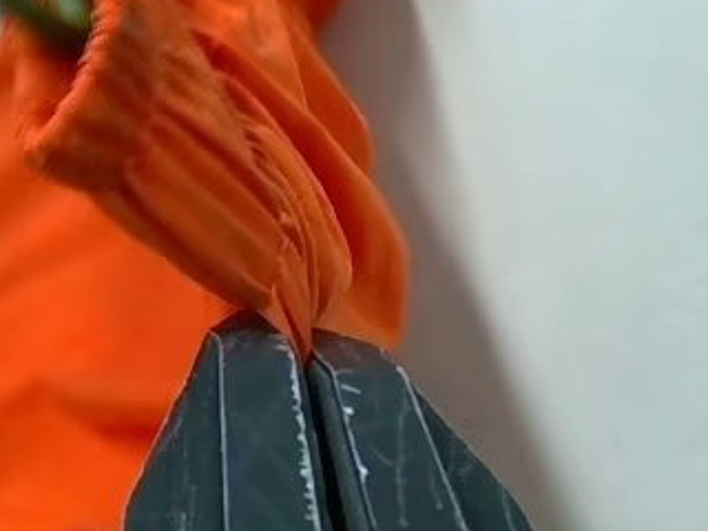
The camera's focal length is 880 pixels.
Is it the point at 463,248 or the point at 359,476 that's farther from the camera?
the point at 463,248
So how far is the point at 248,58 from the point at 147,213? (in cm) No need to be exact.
about 5 centimetres
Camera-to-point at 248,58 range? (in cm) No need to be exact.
about 13 centimetres
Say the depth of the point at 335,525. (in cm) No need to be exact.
about 6 centimetres
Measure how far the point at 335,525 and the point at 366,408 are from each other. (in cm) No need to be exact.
about 1 centimetre
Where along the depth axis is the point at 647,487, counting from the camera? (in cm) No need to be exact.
about 19 centimetres
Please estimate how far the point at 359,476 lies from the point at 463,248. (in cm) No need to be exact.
about 18 centimetres
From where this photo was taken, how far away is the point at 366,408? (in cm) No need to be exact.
about 7 centimetres
